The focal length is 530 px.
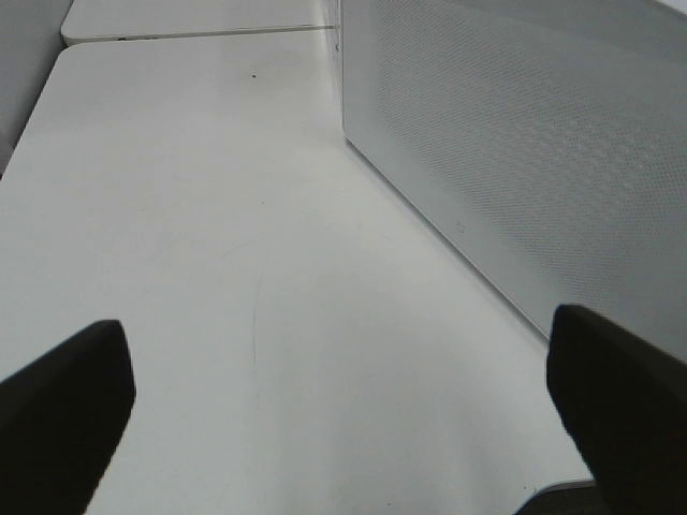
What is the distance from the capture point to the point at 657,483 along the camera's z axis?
8.6 centimetres

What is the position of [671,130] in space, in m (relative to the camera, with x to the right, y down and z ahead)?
(0.151, -0.048, 0.245)

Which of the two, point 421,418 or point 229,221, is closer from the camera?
point 421,418

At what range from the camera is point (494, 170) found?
365 millimetres

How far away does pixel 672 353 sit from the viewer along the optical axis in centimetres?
29.9

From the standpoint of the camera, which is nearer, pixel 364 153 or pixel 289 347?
pixel 289 347

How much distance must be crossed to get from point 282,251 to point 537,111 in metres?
0.238

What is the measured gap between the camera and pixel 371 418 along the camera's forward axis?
0.361 metres

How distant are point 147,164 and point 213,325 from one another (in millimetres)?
210

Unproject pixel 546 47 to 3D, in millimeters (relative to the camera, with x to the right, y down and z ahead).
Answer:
(111, -100, 288)

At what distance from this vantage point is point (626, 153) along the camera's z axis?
0.271m

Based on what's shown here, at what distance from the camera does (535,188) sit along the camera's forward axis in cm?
33.8

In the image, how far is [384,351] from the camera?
39.4 cm

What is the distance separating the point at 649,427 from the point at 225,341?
1.137ft

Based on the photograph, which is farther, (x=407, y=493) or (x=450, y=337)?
(x=450, y=337)

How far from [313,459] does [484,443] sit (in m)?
0.112

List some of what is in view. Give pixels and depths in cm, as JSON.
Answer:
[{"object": "dotted white microwave panel", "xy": [537, 141], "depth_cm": 32.0}]

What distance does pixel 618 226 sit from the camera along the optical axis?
0.962 feet
